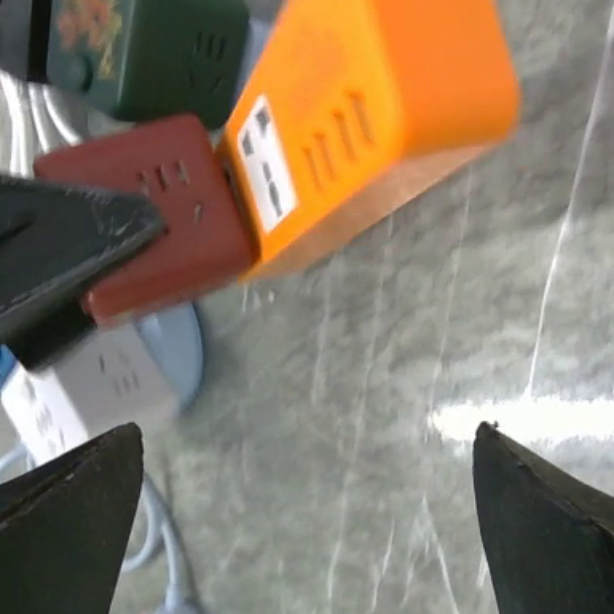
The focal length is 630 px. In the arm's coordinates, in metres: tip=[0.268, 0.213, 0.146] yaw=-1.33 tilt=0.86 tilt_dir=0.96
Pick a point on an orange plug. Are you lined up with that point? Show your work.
Orange plug: pixel (380, 90)
Spot straight below the gripper: (523, 341)
Gap right in the image ≈ 0.017 m (measured parallel to the ground, though from here the point appears left of the landing spot)
Gap up in the image ≈ 0.077 m
Image right, in the arm's axes = (cos(yaw), sin(yaw)) = (cos(-1.33), sin(-1.33)) = (0.238, -0.971)
Image up, in the arm's axes = (-sin(yaw), cos(yaw)) = (0.971, 0.238)
Move = gap right · image right + gap up · image up = 0.017 · (0.238, -0.971) + 0.077 · (0.971, 0.238) = (0.079, 0.002) m
Target = tip + move = (0.268, 0.213) + (0.079, 0.002) = (0.347, 0.215) m
Distance to move = √(0.079² + 0.002²) = 0.079 m
Lined up (within 0.02 m)? 0.079 ≥ 0.02, so no
